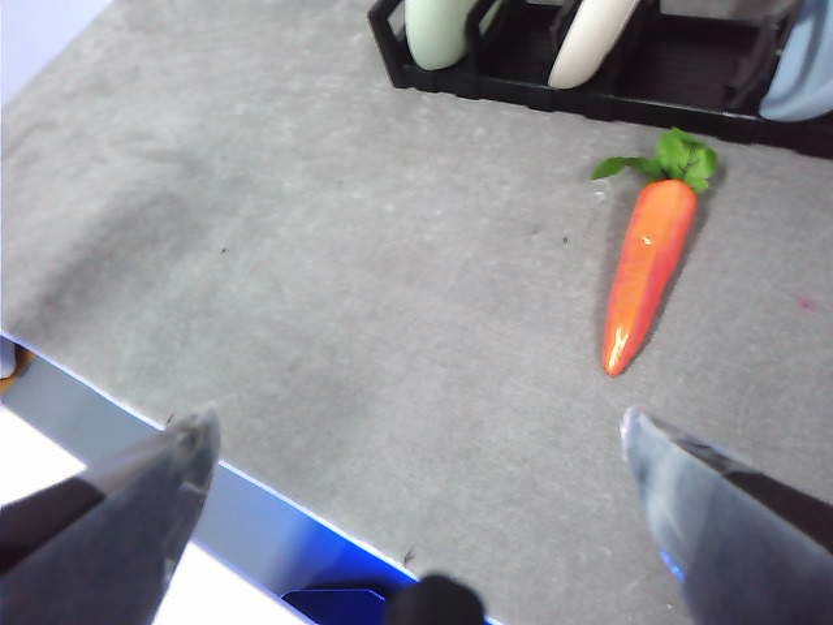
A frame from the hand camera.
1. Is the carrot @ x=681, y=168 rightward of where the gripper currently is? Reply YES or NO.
YES
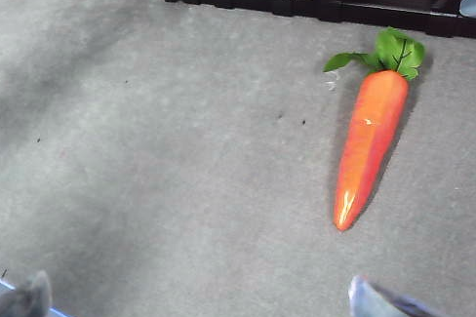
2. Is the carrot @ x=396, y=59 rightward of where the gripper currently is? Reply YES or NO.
YES
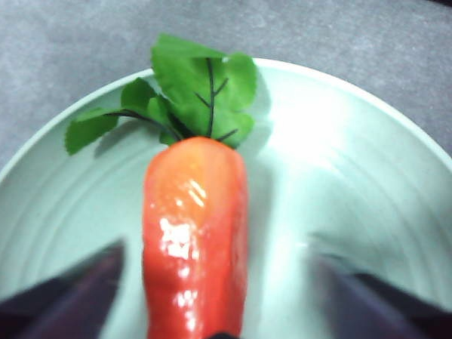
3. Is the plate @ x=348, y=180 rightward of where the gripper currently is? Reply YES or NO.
YES
